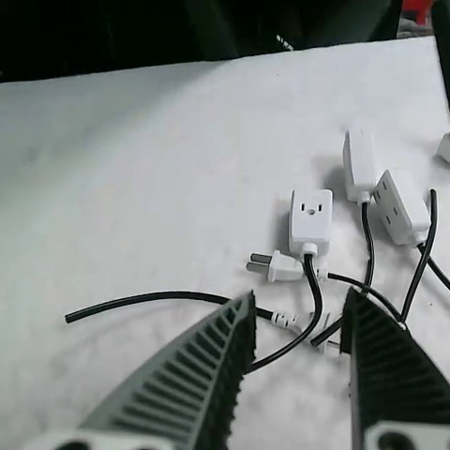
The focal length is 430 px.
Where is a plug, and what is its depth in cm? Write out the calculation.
Position in the image: (311, 205)
Edge pixels: (289, 223), (330, 223)
Size in the image = 330 - 289 = 41 px
Actual size: about 2.6 cm
Distance = focal length * actual size / size in the image = 430 * 2.6 / 41 = 27.3 cm
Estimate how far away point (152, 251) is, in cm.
26.1
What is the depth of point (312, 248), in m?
0.26
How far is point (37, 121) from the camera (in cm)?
31.6
